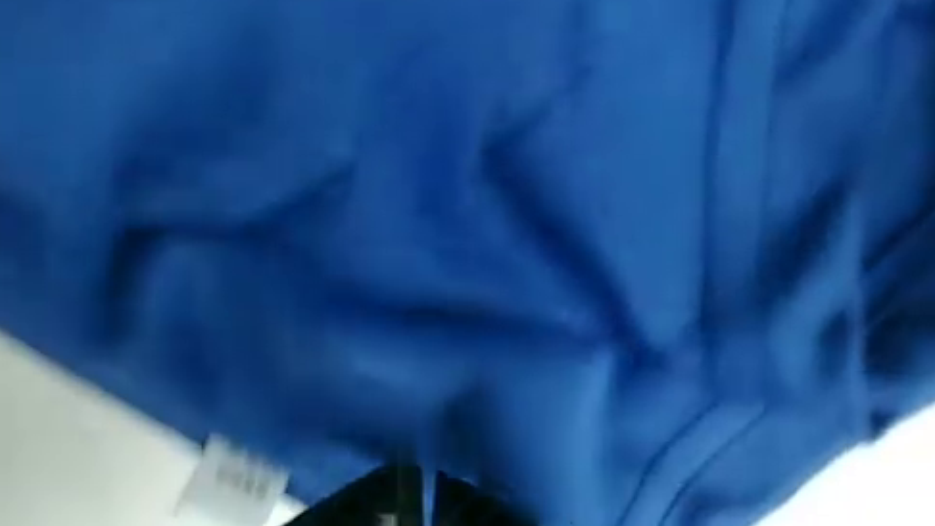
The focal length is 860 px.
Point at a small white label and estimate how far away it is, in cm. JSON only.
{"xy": [231, 478], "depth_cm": 15.5}
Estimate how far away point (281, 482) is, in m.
0.153
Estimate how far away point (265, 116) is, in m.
0.129
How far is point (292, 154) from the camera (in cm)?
13.1
